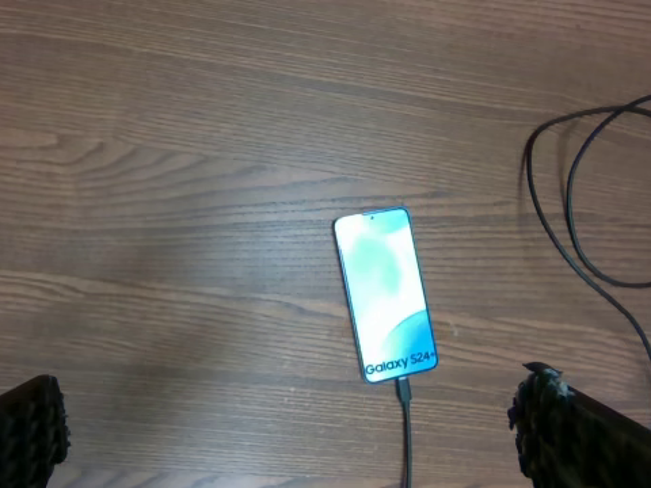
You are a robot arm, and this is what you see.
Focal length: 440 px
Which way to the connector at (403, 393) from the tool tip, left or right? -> Right
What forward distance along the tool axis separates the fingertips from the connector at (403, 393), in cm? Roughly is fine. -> Roughly 24 centimetres
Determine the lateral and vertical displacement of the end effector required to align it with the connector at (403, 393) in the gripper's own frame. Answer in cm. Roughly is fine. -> Right: 12 centimetres; down: 24 centimetres
